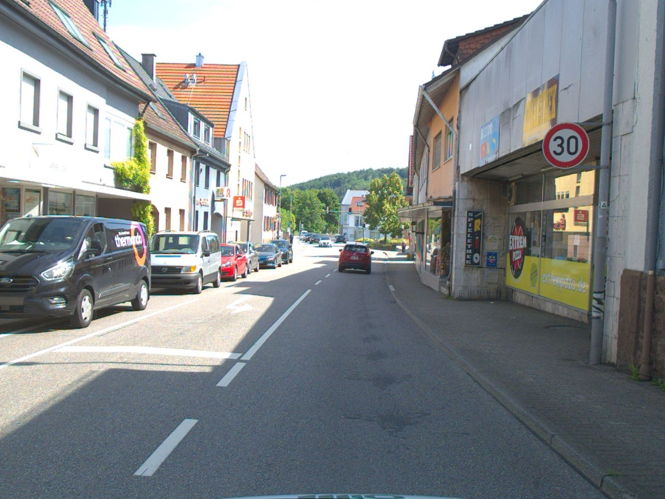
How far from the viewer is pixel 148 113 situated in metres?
27.8

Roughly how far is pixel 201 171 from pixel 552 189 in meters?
22.5

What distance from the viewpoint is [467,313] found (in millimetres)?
16050

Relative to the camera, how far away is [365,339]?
38.4 ft

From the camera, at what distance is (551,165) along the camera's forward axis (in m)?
9.64

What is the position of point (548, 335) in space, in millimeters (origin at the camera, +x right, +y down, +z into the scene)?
(3799, 1439, 11925)

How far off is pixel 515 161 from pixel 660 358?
8.77 m

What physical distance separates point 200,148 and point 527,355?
95.4ft

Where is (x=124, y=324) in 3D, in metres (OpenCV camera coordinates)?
(-3.88, 1.34, 12.44)

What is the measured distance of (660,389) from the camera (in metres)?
7.22

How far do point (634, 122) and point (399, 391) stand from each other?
4.72 m

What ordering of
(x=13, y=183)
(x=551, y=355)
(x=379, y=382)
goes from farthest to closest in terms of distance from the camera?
(x=13, y=183) → (x=551, y=355) → (x=379, y=382)

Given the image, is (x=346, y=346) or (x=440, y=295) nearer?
(x=346, y=346)

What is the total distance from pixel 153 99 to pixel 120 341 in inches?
743

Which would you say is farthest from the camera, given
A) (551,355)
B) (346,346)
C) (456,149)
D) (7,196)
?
(456,149)

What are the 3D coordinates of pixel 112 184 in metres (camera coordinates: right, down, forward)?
(-7.95, -2.25, 24.02)

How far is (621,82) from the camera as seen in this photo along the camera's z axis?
9.30m

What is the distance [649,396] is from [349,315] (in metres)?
9.44

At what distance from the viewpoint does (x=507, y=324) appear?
531 inches

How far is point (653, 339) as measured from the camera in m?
8.22

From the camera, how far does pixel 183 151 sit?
34212 millimetres

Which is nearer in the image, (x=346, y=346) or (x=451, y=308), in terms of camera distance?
(x=346, y=346)

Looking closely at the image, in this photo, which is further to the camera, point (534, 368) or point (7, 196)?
point (7, 196)
